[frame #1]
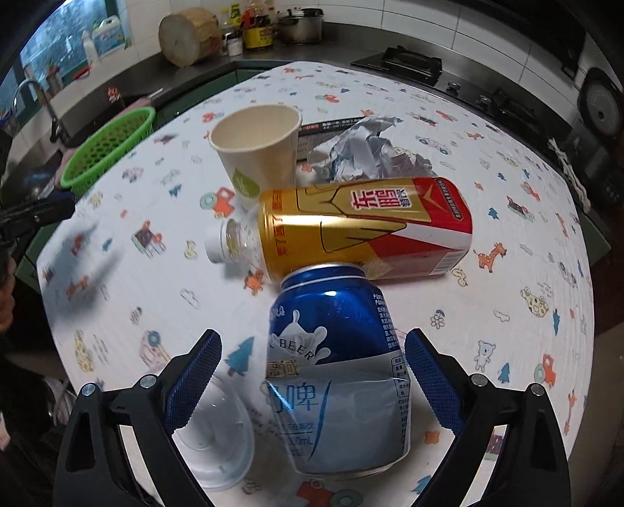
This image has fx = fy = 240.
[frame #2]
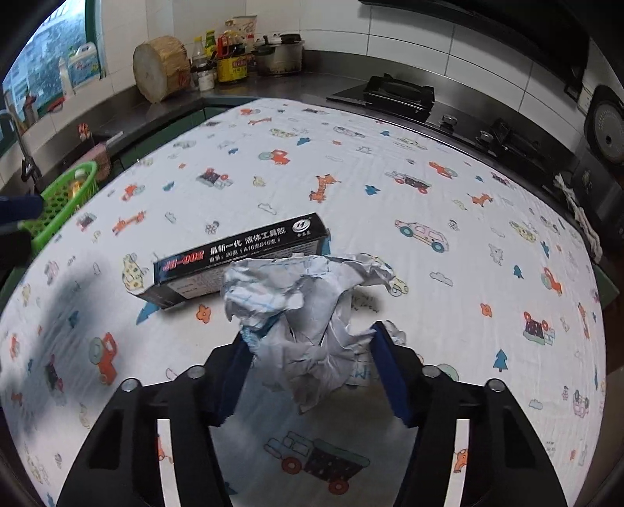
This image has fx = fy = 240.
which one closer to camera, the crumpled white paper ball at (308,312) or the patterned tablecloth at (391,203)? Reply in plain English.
It looks like the crumpled white paper ball is nearer.
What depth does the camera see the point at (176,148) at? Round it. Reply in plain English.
Looks like 31 centimeters.
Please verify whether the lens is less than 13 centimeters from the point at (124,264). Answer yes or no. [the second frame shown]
No.
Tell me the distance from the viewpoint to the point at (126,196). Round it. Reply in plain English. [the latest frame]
Roughly 24 centimeters.
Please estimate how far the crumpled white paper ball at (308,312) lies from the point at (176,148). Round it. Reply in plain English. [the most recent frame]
The distance is about 37 centimeters.
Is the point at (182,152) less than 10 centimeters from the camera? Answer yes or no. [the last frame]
No.
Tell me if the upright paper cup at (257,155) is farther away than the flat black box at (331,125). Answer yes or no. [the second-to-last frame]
No.
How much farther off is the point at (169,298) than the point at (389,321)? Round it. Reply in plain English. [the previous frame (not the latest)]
The gap is 6 centimeters.
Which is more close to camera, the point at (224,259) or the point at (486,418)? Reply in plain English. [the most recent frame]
The point at (486,418) is closer.
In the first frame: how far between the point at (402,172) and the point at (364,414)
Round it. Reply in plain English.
Estimated: 18 centimeters.
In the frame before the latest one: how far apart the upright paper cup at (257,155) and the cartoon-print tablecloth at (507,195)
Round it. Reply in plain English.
Estimated: 32 centimeters.
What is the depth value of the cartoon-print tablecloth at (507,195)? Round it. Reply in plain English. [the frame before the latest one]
Looks like 24 centimeters.
